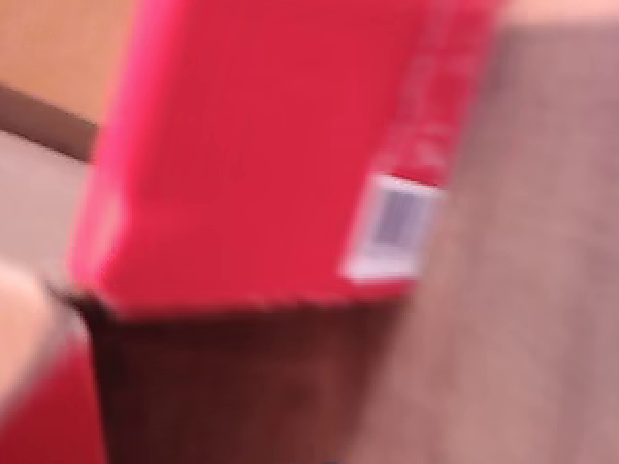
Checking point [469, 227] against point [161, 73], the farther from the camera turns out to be point [469, 227].
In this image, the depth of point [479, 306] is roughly 0.203 meters.
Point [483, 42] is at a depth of 0.205 meters.
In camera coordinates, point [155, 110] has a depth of 0.123 meters.
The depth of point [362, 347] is 0.214 meters.
